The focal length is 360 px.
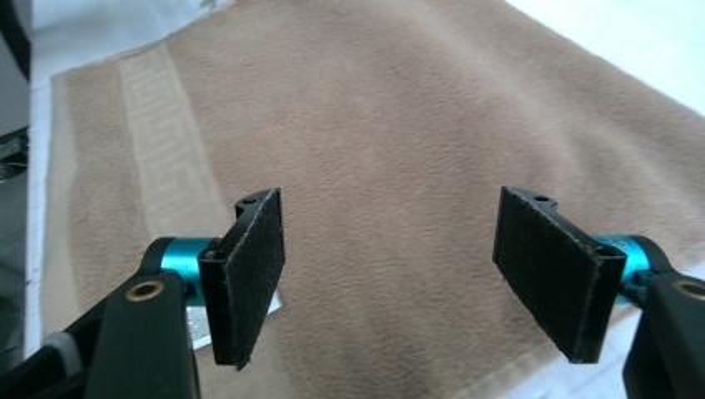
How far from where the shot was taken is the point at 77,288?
0.639ft

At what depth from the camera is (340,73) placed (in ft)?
0.858

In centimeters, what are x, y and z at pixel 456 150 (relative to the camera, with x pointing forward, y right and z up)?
(21.1, 6.1, 2.8)

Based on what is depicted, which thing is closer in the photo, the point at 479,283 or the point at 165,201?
the point at 479,283

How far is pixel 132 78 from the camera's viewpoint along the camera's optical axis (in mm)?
295

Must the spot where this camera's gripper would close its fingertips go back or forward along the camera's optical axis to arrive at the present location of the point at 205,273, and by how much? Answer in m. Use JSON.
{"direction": "back", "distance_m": 0.043}

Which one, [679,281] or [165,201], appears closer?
[679,281]

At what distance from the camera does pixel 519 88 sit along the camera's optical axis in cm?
22.9

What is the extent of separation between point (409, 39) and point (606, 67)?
0.435 ft

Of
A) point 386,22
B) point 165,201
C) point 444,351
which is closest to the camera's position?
point 444,351

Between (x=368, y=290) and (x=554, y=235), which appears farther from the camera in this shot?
(x=368, y=290)

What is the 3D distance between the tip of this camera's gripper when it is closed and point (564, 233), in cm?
5.1

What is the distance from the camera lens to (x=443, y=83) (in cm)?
24.2

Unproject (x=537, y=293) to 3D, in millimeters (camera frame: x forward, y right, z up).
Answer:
(85, 44, -22)

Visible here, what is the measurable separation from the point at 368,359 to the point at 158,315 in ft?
0.382

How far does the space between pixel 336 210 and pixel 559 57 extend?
184 mm

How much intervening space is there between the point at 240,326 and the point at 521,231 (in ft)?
0.231

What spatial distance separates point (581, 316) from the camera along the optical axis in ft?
0.232

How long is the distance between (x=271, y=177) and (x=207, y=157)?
5.1cm

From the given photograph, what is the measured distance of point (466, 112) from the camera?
0.740 feet

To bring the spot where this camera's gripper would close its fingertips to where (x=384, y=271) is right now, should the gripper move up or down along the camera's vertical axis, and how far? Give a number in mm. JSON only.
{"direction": "down", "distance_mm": 29}

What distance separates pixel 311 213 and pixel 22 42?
0.368m

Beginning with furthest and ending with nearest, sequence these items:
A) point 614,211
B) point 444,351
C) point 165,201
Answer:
point 165,201 > point 614,211 > point 444,351

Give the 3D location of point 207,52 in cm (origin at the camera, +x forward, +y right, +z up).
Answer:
(30.1, -12.1, 12.3)

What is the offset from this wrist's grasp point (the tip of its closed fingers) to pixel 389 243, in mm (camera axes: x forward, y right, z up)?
(72, 11, -16)

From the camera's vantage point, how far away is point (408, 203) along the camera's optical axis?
0.643 feet

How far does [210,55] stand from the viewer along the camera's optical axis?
29.7 cm
